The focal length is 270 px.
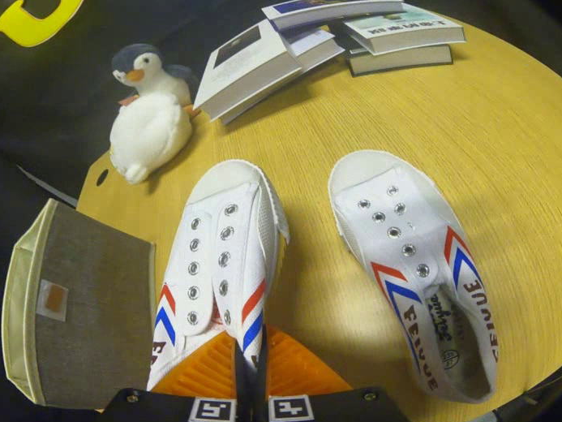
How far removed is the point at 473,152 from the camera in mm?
214

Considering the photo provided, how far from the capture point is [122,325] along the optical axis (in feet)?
0.762

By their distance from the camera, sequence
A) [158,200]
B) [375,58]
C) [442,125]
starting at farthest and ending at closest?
[158,200]
[375,58]
[442,125]

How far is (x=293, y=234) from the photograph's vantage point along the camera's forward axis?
27.0 centimetres

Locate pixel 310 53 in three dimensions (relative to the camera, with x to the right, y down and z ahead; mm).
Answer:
(50, -262, 324)

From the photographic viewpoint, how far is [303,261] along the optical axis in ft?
0.825

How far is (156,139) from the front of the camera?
1.245ft

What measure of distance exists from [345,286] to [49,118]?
3.239 feet

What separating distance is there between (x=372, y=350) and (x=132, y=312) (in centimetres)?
26.2

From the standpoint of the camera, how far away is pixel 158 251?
35.2 centimetres

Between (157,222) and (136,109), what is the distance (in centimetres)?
22.8

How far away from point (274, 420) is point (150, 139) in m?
0.435

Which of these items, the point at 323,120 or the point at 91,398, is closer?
the point at 91,398

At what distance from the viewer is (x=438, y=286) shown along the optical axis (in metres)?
0.146

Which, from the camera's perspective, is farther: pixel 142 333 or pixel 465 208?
pixel 142 333

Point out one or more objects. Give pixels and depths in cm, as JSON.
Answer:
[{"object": "storage box", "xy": [81, 307], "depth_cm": 19.5}]

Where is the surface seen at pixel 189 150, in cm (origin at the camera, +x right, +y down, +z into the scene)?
(-15.8, -12.4, 43.7)

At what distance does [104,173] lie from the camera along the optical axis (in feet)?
2.052
